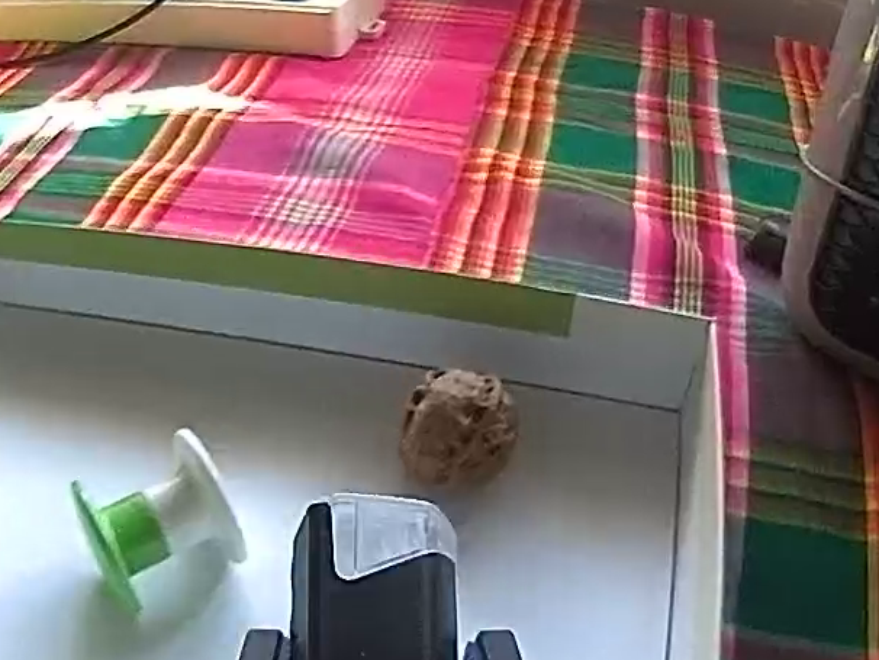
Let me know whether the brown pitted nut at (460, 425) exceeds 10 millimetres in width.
Yes

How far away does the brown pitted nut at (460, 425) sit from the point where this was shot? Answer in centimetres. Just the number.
20.8

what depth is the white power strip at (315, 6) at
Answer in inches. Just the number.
15.1

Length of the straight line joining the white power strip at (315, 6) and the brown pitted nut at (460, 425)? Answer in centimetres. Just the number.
26.9

